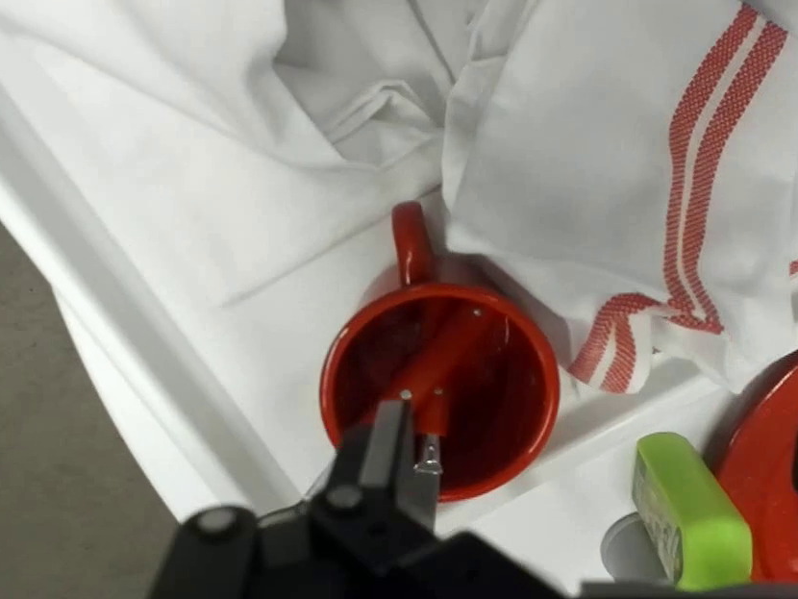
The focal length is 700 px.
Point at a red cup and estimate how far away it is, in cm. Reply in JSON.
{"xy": [443, 342], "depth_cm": 28.8}
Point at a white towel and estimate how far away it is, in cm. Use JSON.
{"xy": [648, 190], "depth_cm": 24.1}
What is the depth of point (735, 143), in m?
0.272
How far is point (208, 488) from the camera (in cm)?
34.3
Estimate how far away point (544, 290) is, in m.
0.251
